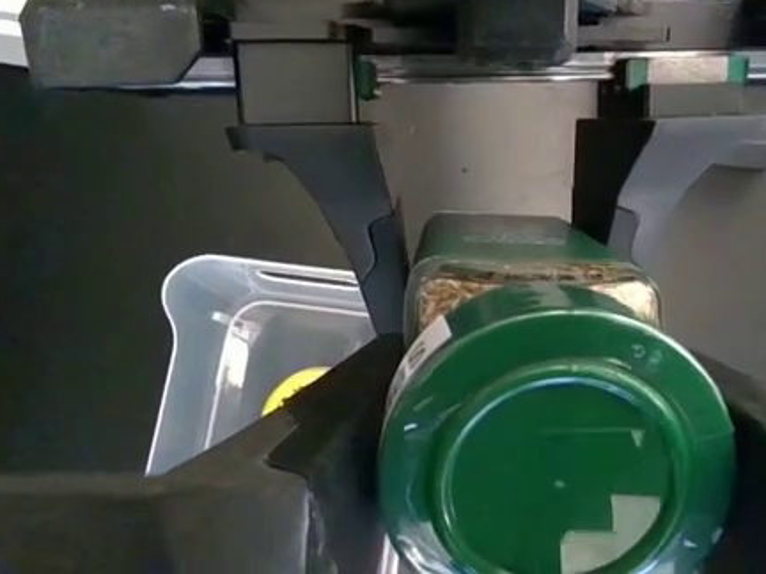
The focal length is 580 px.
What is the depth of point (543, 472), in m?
0.07
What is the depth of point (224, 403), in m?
0.36
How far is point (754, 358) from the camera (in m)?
0.39
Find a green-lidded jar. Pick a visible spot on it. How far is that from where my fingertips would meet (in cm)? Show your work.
Where the fingertips would meet: pixel (524, 356), depth ≈ 10.9 cm
Green-lidded jar: pixel (557, 459), depth ≈ 7.0 cm
Forward = object depth − fingertip depth = 7.0 − 10.9 = -3.9 cm
Right of the fingertips ≈ 0.0 cm
Down from the fingertips ≈ 0.6 cm
Total distance = √(forward² + right² + down²) = √((-3.9)² + 0.0² + 0.6²) = 3.9 cm
